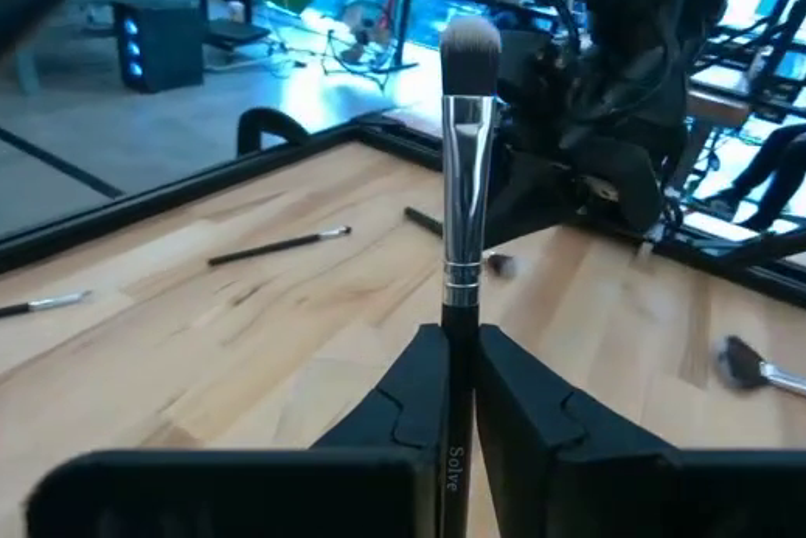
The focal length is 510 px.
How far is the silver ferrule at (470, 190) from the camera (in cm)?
9.6
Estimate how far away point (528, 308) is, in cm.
45.4
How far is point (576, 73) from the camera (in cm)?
32.5
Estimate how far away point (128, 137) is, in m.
2.559
